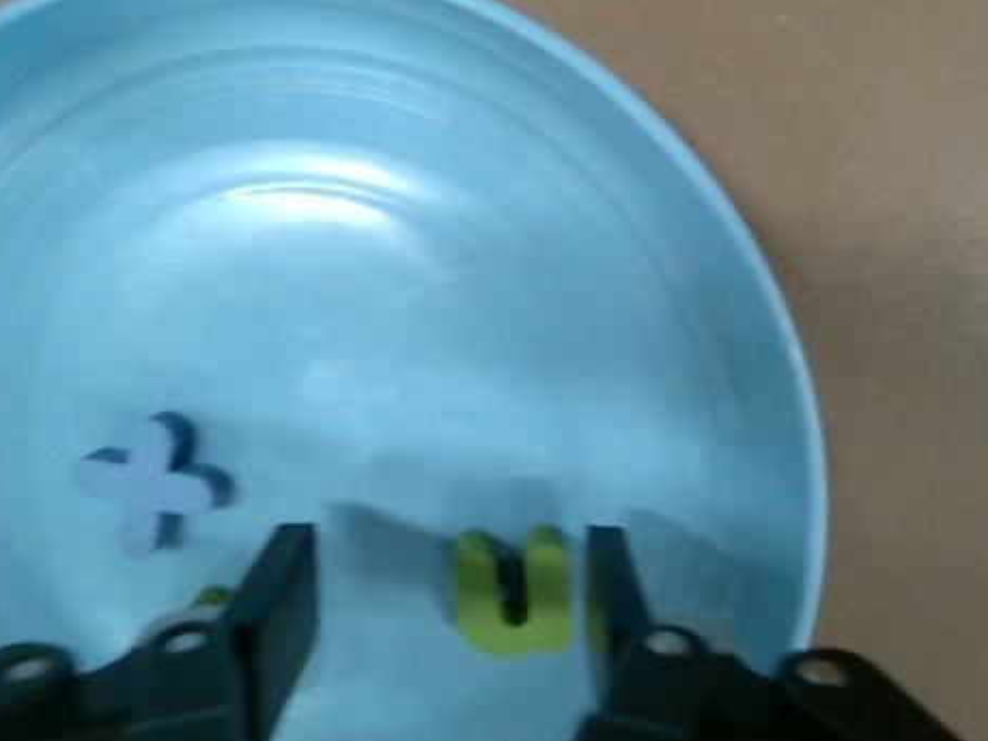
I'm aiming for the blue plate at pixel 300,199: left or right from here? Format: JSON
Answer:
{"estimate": "left"}
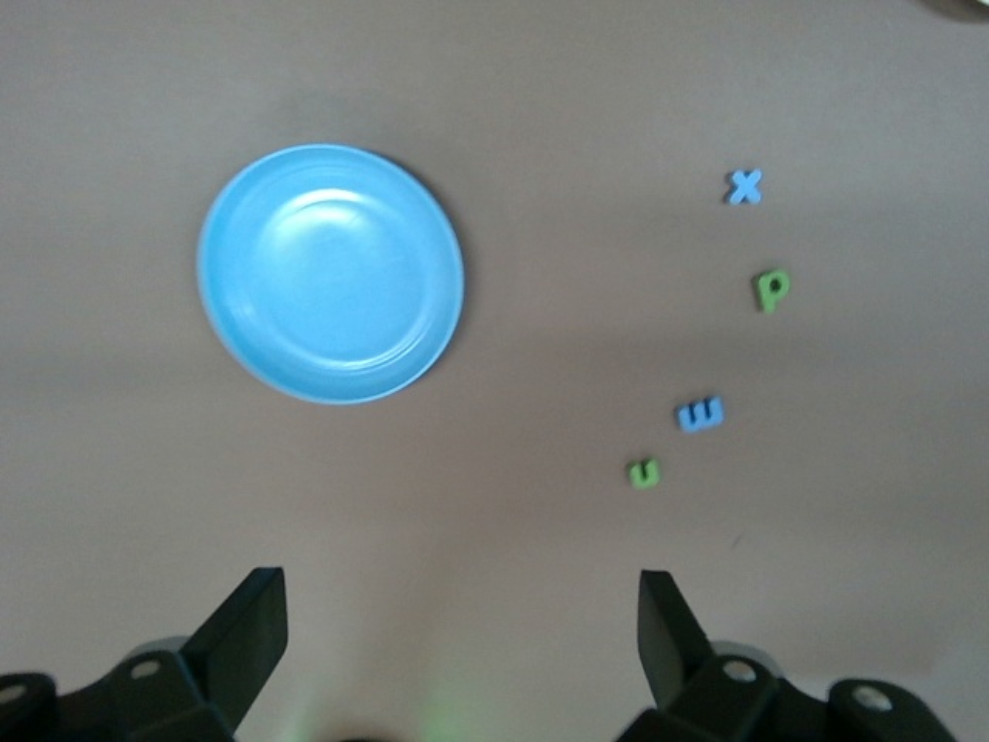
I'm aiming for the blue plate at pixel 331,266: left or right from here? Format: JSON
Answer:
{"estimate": "left"}
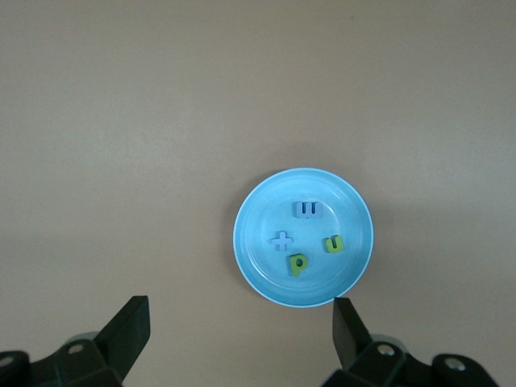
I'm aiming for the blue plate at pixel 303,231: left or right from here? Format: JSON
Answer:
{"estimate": "right"}
